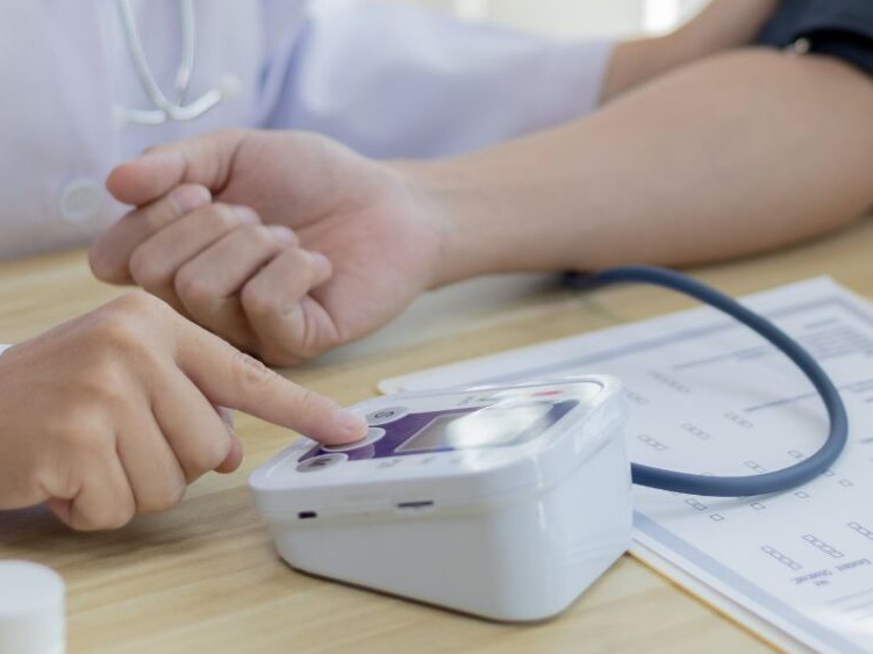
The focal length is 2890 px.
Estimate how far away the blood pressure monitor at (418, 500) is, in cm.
104.0
